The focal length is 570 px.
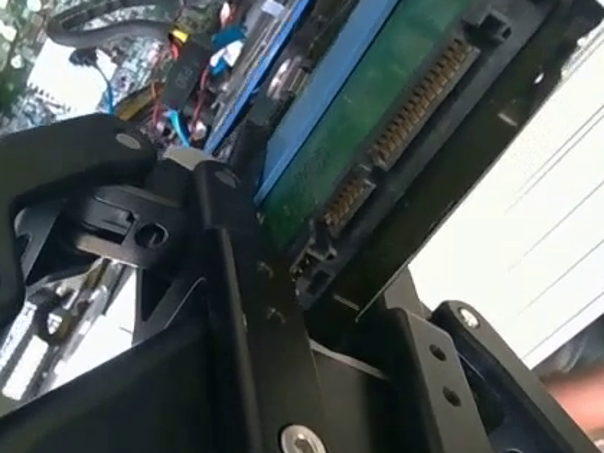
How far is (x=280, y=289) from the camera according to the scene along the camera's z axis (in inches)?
3.63

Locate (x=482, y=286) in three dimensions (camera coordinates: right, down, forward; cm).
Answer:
(14.4, 4.8, 47.0)

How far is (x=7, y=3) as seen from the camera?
0.33 metres

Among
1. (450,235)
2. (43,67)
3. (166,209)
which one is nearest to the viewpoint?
(166,209)

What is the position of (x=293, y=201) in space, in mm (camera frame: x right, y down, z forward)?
(-2, -5, 120)

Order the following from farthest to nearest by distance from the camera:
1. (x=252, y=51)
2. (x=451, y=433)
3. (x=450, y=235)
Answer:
(x=450, y=235)
(x=252, y=51)
(x=451, y=433)

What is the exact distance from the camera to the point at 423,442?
83 millimetres

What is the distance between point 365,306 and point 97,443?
0.06 m

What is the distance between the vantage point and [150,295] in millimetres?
114

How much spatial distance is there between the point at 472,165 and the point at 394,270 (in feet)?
0.08

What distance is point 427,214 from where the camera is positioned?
0.342 ft

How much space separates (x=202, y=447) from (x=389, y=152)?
0.06 m

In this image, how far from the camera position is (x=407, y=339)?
0.10 metres

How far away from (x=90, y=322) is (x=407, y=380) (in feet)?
0.80

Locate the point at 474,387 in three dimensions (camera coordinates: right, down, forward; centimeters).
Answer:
(3.3, 3.1, 11.3)

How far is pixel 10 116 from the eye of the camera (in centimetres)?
37.2

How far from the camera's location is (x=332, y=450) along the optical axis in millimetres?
70

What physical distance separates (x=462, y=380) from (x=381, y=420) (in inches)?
0.65

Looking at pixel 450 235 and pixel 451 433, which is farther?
pixel 450 235

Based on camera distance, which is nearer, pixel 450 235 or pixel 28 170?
pixel 28 170

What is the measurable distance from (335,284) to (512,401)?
38 millimetres

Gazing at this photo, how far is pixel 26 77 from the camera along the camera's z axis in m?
0.36

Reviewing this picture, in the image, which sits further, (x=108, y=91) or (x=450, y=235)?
(x=450, y=235)
